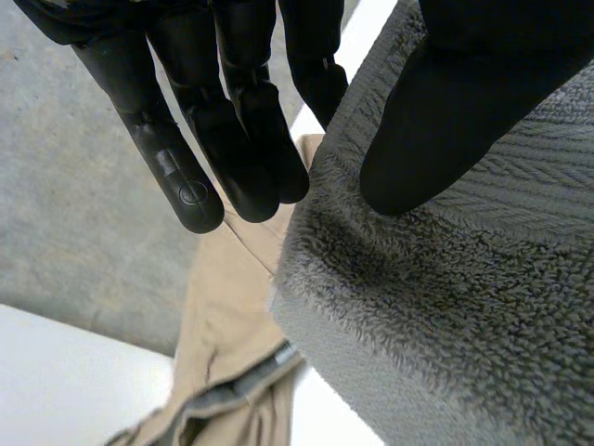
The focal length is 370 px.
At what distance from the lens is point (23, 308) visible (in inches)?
21.26

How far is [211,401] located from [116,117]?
450mm

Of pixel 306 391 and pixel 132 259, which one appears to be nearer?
pixel 306 391

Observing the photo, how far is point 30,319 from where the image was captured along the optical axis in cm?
51.6

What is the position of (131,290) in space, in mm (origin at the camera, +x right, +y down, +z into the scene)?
(-269, 104, 587)

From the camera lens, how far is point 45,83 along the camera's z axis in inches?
19.43

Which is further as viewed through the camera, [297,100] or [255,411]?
[297,100]

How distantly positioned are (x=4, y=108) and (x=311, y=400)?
54.5cm

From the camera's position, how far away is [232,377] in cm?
25.1

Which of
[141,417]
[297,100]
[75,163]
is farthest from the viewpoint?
[297,100]

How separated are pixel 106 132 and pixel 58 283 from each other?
24.1 centimetres

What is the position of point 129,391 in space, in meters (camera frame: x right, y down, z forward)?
(-0.224, 0.220, 0.481)

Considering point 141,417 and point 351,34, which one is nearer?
point 141,417

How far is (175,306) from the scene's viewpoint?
2.022 ft

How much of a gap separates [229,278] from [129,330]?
1.226 feet

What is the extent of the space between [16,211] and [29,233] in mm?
35

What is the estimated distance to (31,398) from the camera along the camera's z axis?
392 mm

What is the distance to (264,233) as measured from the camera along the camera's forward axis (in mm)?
317

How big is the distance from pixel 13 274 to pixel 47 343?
122 millimetres

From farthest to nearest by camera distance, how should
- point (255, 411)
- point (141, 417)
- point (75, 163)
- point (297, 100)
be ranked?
point (297, 100) → point (75, 163) → point (141, 417) → point (255, 411)

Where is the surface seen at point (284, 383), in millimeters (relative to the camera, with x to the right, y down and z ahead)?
(-10, 111, 257)

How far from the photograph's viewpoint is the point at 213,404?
0.787ft

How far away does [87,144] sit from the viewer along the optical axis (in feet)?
1.722
